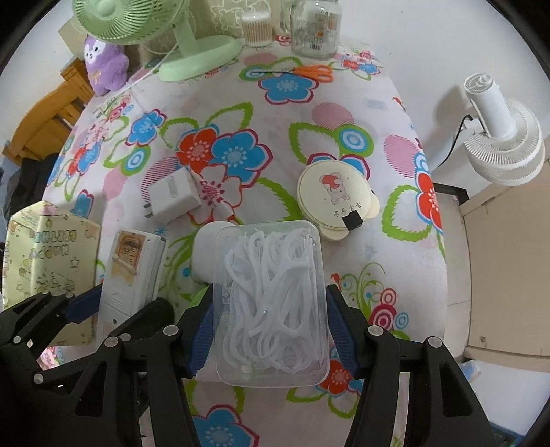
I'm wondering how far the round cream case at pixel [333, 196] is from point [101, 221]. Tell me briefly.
roughly 286 mm

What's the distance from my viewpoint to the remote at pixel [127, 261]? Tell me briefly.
Close to 125 mm.

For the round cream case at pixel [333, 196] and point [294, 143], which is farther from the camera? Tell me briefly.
The farther one is point [294, 143].

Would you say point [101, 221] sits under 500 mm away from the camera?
yes

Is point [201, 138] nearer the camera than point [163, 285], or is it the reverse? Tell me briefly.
Looks like point [163, 285].

